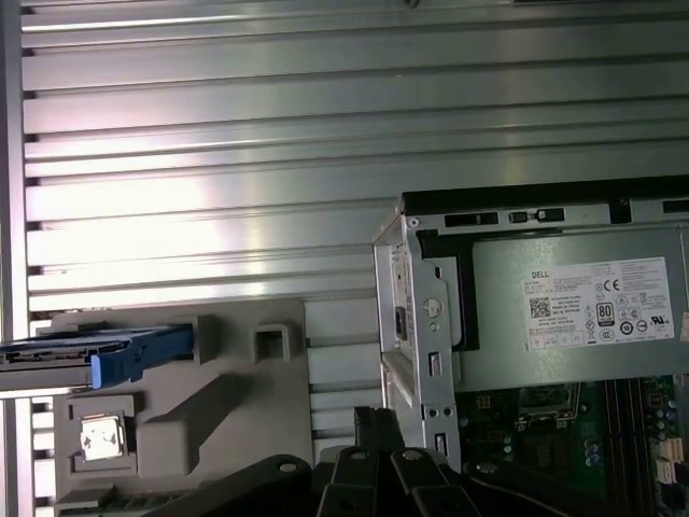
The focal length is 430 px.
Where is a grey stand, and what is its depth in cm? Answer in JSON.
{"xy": [216, 414], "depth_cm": 30.7}
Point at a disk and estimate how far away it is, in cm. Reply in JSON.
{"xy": [109, 351], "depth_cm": 22.4}
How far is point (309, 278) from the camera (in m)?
0.376
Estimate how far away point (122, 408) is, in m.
0.349
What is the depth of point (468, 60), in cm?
38.9
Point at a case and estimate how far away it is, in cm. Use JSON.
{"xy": [431, 324], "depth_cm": 20.4}
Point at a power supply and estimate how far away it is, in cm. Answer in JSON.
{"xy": [501, 324], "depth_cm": 21.8}
